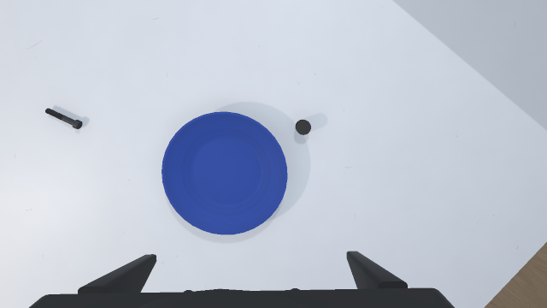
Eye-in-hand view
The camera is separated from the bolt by 41.8 cm.
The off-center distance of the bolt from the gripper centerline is 27.4 cm left.
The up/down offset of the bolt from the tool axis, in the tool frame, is 5.6 cm up.
